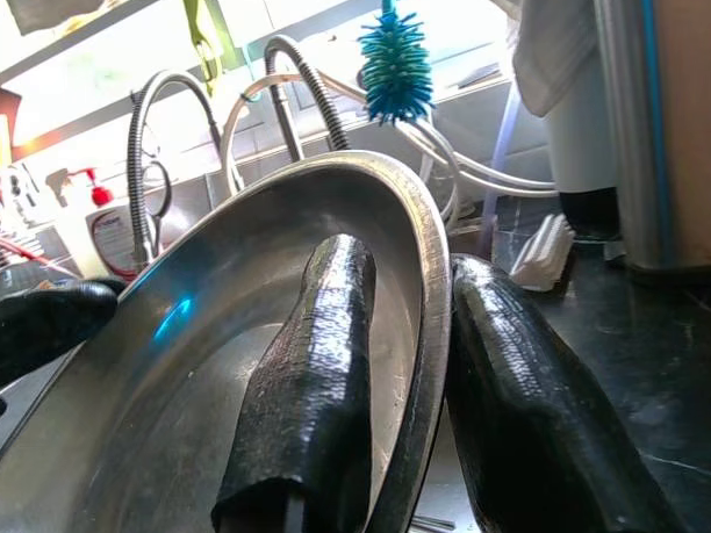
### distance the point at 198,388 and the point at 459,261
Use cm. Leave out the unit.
14.4

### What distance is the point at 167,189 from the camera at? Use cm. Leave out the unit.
62.3

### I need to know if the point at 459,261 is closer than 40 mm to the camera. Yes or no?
no

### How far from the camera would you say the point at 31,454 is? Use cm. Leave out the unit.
18.0

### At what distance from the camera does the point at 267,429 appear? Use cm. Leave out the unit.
5.7

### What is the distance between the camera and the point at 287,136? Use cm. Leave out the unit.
51.4

